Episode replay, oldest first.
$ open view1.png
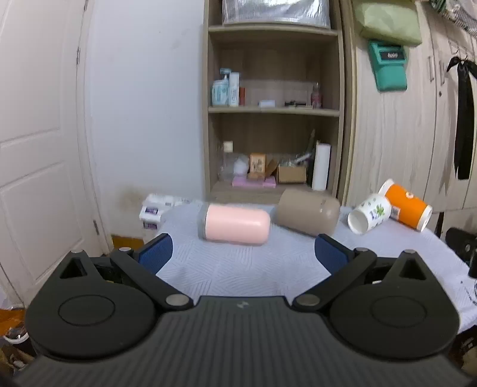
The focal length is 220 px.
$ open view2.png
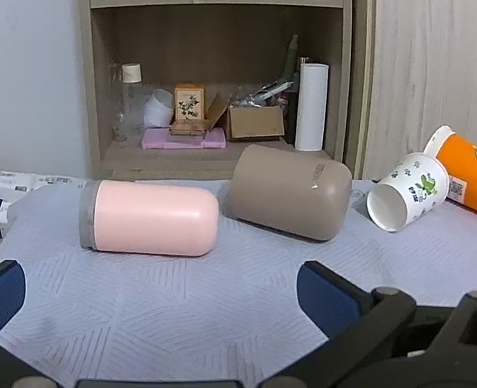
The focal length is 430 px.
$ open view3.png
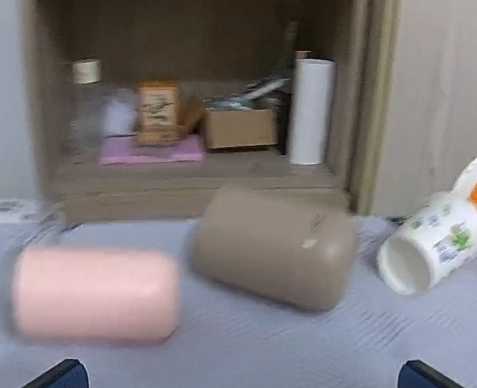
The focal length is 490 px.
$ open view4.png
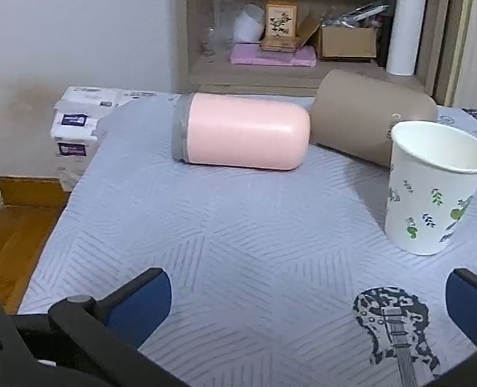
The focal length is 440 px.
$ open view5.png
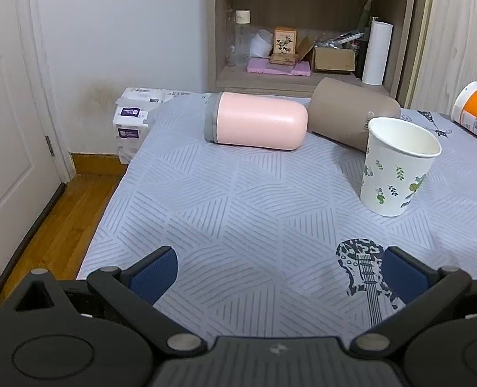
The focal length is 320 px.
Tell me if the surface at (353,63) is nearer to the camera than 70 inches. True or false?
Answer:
true
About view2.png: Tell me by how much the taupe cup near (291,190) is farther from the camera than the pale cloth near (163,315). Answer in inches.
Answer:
3.3
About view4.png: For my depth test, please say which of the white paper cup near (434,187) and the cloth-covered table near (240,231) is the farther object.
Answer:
cloth-covered table
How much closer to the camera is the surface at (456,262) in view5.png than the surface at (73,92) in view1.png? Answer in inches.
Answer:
26.9
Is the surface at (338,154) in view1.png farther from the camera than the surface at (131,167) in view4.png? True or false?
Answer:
true
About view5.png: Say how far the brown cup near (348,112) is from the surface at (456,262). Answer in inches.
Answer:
8.3
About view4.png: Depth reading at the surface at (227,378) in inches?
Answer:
8.7
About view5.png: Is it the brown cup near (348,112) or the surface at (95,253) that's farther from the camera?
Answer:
brown cup near (348,112)
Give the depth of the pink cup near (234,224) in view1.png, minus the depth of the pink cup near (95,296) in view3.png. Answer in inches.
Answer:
2.6
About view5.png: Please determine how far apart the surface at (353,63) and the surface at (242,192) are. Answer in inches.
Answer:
26.9
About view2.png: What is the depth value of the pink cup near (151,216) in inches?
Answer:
13.5
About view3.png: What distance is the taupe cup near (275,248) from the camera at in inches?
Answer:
12.6
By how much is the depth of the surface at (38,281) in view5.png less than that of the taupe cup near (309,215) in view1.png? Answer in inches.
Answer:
11.0
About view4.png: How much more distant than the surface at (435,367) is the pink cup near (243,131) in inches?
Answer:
5.7
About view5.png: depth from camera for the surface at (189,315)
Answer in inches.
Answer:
8.6
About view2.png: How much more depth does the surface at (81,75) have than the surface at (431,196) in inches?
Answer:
24.5
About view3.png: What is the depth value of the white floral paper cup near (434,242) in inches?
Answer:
13.7
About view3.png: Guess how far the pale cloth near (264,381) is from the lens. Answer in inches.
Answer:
11.0
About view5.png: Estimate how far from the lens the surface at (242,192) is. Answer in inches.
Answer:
12.6
